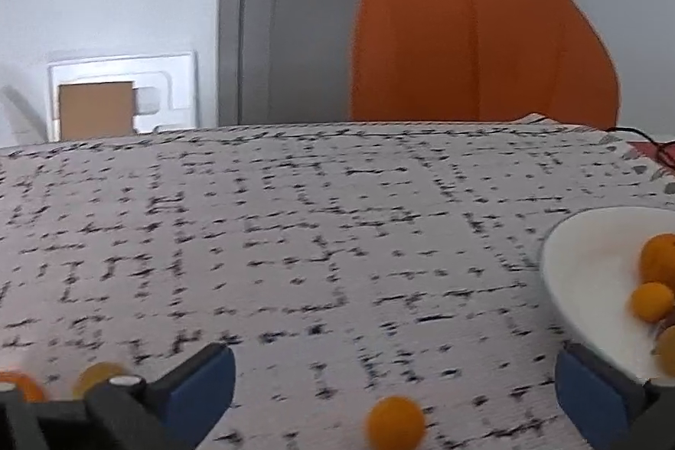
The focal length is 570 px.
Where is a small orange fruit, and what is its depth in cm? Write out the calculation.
Location: (396, 421)
Edges: (365, 426), (425, 426)
Span in the image = 425 - 365 = 60 px
Physical span ≈ 2.4 cm
Distance from the camera = focal length × physical span / span in the image = 570 × 2.4 / 60 = 22.8 cm
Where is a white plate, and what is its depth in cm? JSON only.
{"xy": [588, 262], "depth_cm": 33.0}
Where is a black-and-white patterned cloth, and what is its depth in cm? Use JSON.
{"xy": [363, 265], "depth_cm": 33.7}
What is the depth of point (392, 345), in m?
0.284
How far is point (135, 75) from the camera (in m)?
1.520
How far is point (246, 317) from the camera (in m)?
0.285
